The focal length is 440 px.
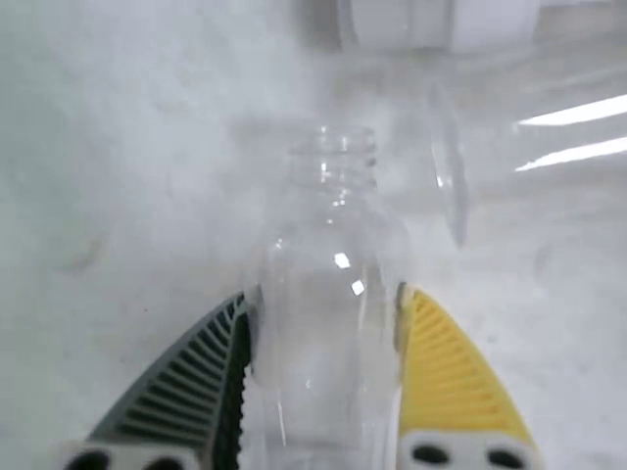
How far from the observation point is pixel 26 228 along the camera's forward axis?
5.72 inches

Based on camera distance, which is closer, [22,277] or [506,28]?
[506,28]

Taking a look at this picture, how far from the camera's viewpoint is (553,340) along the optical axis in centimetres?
13.4

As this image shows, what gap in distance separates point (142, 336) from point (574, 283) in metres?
0.137

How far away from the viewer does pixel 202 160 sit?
133 millimetres

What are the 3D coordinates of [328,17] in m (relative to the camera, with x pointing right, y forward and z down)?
(0.004, 0.119, -0.059)

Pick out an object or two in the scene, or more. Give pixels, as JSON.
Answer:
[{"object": "clear bottle", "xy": [327, 333]}]

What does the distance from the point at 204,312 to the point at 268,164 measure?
0.177 feet

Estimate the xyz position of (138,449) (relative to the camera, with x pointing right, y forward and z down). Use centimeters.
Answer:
(-3.3, 8.3, 4.0)

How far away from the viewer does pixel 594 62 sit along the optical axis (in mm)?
114

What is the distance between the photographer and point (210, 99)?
0.128 meters

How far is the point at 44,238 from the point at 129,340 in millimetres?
43

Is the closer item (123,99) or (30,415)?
(123,99)

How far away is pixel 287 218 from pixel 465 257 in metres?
0.055

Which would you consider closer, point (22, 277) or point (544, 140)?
point (544, 140)

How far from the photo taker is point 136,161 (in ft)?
0.444

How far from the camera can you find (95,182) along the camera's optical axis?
13.9cm

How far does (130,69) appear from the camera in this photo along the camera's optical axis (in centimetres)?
12.9
